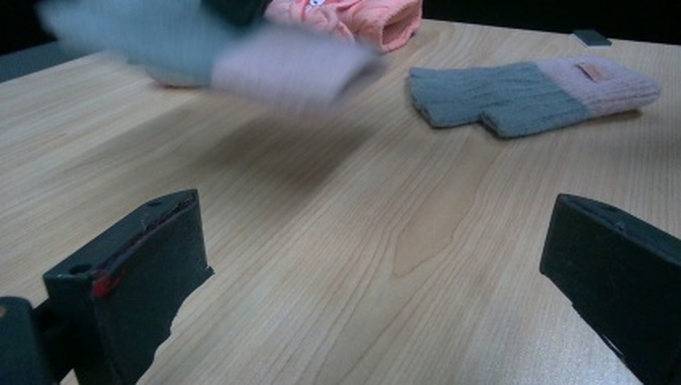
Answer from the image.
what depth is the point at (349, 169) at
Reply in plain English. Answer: I'd say 21.3 cm.
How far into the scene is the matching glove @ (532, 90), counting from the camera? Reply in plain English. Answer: I'd say 25.7 cm.
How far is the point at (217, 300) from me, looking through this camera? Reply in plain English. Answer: I'd estimate 14.8 cm.
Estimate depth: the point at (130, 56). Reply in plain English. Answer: It's roughly 17.0 cm from the lens.
